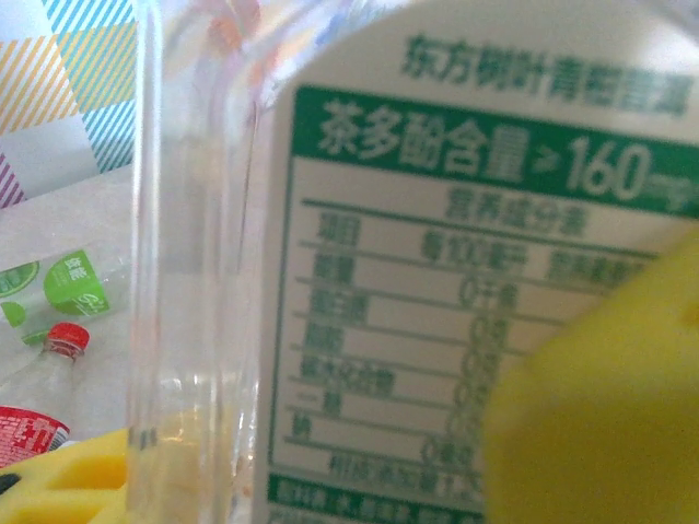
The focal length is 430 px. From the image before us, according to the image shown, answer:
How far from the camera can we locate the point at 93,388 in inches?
14.23

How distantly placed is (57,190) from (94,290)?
0.708 feet

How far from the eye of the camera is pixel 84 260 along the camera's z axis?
1.254 feet

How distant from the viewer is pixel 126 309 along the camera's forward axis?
420 mm

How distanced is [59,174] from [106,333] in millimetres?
243

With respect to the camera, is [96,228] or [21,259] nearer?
[21,259]

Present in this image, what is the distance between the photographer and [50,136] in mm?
482

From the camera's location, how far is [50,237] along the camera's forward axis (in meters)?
0.462

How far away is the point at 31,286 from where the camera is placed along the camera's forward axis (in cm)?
35.4

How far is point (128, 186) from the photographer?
21.08 inches

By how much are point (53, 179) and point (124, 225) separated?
11.7 cm

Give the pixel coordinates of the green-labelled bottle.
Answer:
(458,284)

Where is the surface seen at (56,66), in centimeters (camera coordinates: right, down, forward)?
(-31.1, -20.8, 44.6)

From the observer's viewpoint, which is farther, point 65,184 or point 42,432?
point 65,184

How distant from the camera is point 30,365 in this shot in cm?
36.3

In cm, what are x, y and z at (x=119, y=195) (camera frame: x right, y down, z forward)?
(-28.3, -8.2, 52.2)

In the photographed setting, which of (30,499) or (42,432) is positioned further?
(42,432)

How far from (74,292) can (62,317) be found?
29mm
